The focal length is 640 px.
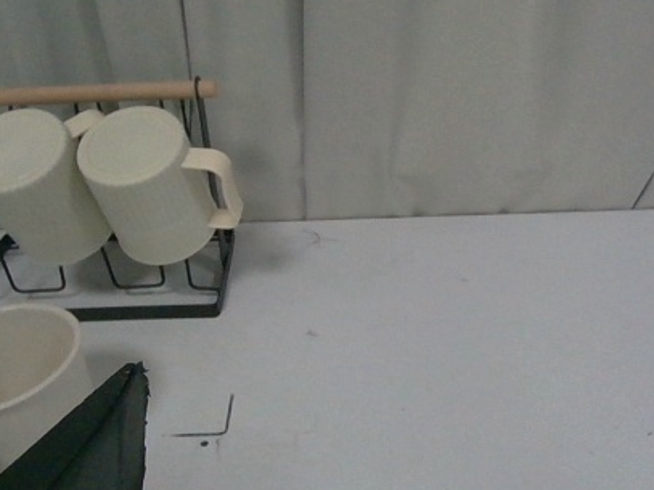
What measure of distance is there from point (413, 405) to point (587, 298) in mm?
198

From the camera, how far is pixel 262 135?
57.8 centimetres

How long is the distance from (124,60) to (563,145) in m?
0.401

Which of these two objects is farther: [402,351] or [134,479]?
[402,351]

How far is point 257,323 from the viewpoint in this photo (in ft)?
1.702

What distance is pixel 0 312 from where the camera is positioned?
15.41 inches

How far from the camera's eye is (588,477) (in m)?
0.391

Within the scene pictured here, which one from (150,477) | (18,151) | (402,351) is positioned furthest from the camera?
(402,351)

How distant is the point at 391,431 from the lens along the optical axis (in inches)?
16.73

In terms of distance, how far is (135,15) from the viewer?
0.498 metres

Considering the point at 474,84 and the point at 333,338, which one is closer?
the point at 333,338

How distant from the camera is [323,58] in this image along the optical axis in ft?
1.745

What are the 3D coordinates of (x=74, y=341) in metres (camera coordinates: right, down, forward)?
(-0.145, 0.055, 0.369)

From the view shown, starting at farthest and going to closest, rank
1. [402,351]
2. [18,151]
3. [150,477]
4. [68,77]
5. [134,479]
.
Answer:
[68,77]
[402,351]
[18,151]
[150,477]
[134,479]

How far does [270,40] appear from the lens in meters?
0.522

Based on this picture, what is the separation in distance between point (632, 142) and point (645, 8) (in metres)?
0.131

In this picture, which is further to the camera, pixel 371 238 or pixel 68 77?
pixel 371 238

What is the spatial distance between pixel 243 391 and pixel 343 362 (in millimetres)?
76

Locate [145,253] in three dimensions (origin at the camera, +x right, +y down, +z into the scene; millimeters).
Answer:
(-136, 6, 479)

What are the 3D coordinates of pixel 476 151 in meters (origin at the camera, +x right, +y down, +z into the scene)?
(0.141, -0.088, 0.602)

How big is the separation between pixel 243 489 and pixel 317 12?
0.355 meters

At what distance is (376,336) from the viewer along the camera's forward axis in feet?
1.652

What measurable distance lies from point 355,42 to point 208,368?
11.27 inches
